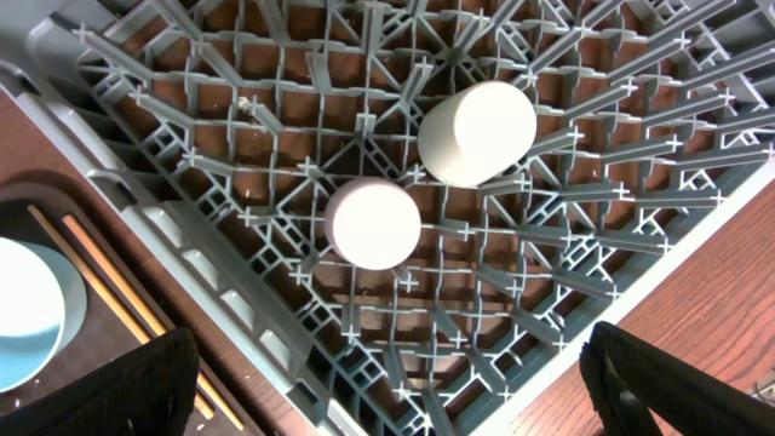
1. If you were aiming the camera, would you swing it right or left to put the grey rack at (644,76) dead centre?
right
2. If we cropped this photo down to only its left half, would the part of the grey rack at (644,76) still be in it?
no
